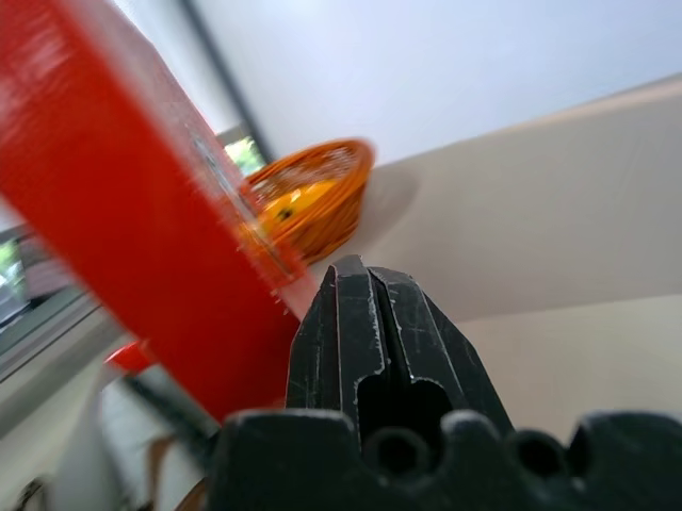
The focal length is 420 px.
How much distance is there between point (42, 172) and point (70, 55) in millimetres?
28

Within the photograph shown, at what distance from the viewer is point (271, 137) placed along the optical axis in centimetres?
94.7

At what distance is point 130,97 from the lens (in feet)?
0.345

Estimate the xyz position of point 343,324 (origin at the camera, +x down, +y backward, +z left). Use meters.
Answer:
(0.011, -0.069, -0.001)

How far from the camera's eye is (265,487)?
0.048m

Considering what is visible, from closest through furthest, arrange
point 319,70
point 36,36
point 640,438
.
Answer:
point 640,438, point 36,36, point 319,70

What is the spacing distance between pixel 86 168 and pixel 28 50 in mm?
28

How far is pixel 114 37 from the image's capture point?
0.112 m

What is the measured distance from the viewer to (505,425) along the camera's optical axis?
64 mm

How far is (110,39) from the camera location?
0.107 meters

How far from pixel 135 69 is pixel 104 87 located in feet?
0.058

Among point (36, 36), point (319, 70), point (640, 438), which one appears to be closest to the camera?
point (640, 438)

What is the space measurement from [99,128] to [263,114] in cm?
87.6

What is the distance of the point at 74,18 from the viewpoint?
97 millimetres

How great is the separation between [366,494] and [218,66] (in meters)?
0.971

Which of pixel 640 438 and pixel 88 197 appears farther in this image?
pixel 88 197

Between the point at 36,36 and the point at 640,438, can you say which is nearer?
the point at 640,438

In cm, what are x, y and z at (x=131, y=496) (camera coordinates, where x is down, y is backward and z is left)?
(10.5, -18.1, 8.8)

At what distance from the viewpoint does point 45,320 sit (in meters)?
0.484

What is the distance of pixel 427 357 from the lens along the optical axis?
0.065 m

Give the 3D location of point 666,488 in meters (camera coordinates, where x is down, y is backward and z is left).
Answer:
(0.027, -0.048, -0.038)

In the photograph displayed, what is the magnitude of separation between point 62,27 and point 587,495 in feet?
0.428

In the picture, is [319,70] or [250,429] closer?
[250,429]
